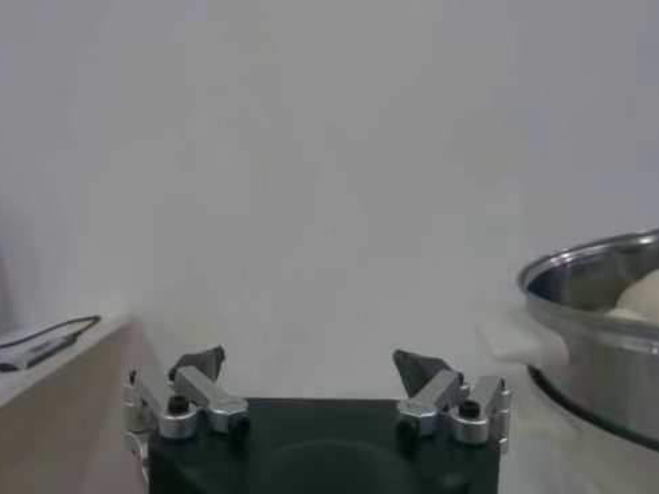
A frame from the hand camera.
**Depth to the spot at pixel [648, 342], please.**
25.0 centimetres

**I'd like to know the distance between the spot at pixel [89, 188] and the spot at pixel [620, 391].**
69.0 centimetres

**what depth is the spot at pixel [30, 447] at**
72.6 centimetres

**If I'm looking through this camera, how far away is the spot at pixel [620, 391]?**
27.1 centimetres

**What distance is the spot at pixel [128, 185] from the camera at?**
65.4 centimetres

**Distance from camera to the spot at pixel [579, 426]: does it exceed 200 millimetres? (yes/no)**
yes

